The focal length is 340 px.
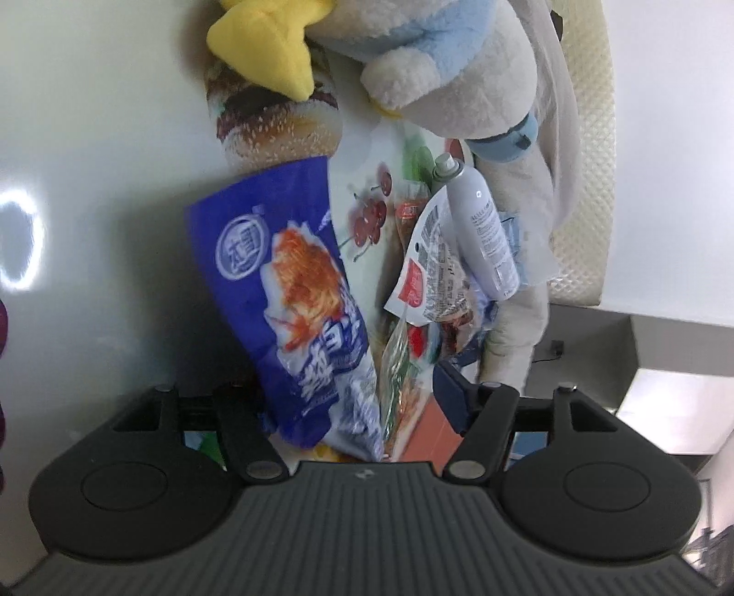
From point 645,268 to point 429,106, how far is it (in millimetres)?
2118

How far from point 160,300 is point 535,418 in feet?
0.406

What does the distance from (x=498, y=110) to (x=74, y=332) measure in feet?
0.707

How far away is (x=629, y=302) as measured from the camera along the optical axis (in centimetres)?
169.2

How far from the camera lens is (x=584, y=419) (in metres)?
0.074

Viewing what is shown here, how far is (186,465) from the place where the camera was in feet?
0.180

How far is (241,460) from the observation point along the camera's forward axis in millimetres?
61

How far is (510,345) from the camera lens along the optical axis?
681 millimetres

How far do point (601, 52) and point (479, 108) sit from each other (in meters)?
1.756

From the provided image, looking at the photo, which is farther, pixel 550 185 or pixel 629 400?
pixel 629 400

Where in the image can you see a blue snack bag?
(293, 293)

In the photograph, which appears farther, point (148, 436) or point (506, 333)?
point (506, 333)

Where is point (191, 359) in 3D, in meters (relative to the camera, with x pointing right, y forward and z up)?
(-0.066, 0.115, -0.027)

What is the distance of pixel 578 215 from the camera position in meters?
1.569

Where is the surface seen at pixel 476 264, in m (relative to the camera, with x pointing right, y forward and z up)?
(0.126, 0.387, 0.026)

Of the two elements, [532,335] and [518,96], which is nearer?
[518,96]

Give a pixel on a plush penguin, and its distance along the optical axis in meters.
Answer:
[436,55], 0.111 meters

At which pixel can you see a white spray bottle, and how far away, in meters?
[482,229], 0.339 meters

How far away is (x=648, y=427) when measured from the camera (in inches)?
56.98

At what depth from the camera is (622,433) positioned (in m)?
0.059
